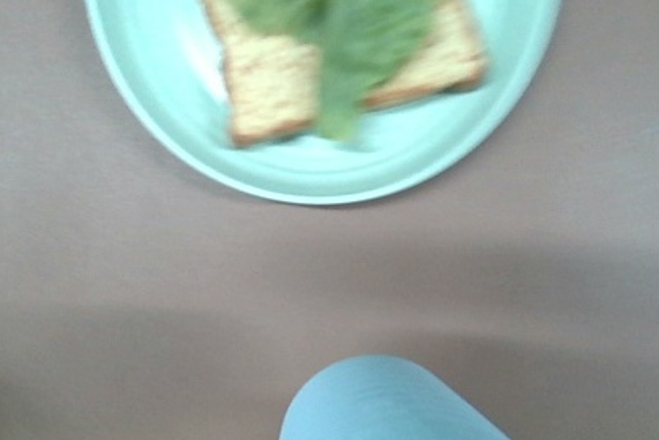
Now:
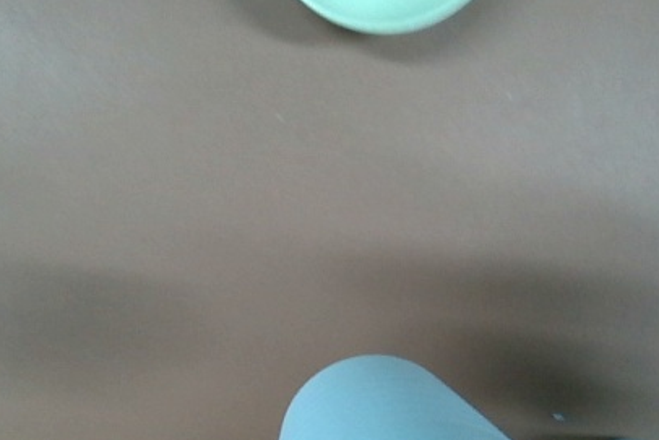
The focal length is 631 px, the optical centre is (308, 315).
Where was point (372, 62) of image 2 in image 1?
out of view
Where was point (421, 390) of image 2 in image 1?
moved
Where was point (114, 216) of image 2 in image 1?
out of view
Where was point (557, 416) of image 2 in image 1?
out of view
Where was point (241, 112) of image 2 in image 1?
out of view
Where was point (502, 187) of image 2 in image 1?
out of view
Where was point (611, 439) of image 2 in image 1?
out of view
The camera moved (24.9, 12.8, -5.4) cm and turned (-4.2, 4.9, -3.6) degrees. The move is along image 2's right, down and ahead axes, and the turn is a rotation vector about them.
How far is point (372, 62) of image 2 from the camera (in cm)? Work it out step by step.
Same point in image 1: out of view, so can't triangulate
Depth by eye ≈ 38.1 cm
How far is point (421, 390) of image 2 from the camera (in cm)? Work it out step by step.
Same point in image 1: it moved, so can't triangulate
Depth by eye ≈ 17.0 cm
